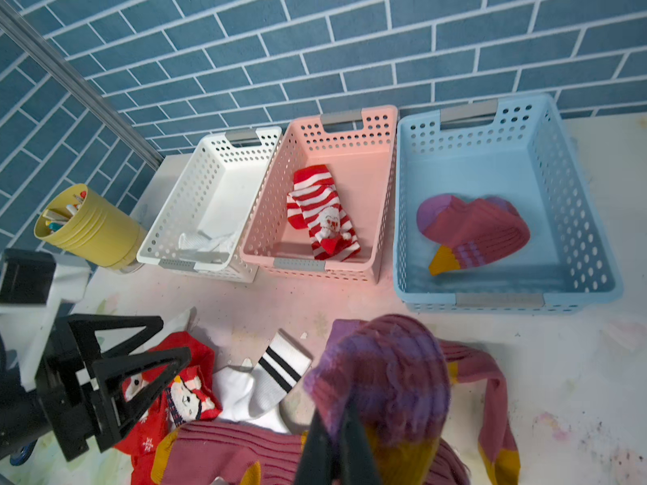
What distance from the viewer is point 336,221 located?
1.423 feet

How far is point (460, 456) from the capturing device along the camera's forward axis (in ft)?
0.950

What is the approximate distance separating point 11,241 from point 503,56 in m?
0.963

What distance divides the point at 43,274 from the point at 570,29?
64.1cm

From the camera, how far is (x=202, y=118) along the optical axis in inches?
26.44

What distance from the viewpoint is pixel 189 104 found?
2.113 ft

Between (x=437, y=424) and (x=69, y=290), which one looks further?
(x=69, y=290)

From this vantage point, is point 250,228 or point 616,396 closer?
point 616,396

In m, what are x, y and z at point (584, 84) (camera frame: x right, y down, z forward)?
(0.400, -0.225, 0.416)

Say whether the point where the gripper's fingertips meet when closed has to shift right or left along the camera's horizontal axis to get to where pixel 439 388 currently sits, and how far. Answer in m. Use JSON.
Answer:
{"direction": "right", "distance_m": 0.042}

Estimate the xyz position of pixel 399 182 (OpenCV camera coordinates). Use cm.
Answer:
(10.8, -7.7, 38.3)

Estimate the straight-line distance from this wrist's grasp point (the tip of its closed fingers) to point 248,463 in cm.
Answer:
33.3

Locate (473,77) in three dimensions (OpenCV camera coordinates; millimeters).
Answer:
(251, -256, 459)

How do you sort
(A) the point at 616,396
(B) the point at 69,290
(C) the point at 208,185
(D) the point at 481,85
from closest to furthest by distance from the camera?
(B) the point at 69,290 < (A) the point at 616,396 < (D) the point at 481,85 < (C) the point at 208,185

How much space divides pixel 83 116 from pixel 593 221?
0.982 metres

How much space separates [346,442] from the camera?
71mm

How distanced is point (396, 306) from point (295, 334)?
0.157 meters

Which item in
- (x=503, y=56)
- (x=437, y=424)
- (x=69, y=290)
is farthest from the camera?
(x=503, y=56)

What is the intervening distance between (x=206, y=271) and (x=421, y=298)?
0.328 meters

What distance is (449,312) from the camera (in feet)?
1.194

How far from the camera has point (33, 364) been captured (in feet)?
0.651

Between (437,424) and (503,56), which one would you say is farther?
(503,56)

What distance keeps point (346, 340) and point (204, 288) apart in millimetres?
481

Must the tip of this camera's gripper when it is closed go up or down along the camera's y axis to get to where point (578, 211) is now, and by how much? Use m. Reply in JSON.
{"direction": "up", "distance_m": 0.088}

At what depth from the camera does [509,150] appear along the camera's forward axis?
454 millimetres

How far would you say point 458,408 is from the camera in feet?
1.019

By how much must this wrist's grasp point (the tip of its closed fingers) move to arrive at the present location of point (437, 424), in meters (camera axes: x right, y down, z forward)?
(0.040, 0.010, 0.005)
